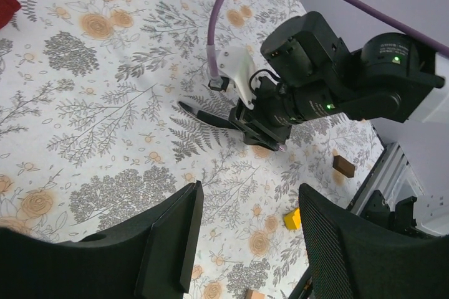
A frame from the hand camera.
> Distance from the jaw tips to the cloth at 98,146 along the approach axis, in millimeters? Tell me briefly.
Roughly 145mm.
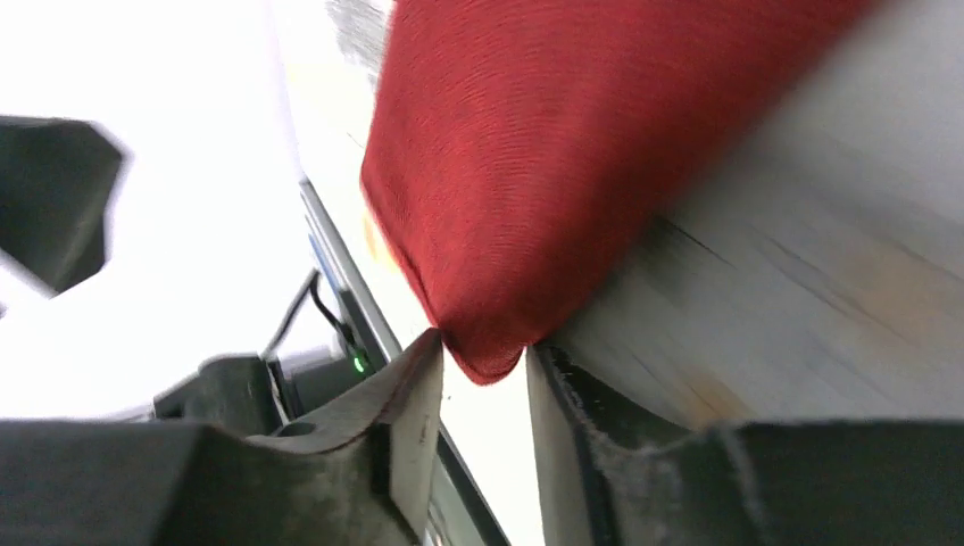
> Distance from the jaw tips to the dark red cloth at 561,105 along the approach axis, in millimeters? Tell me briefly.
Roughly 5mm.
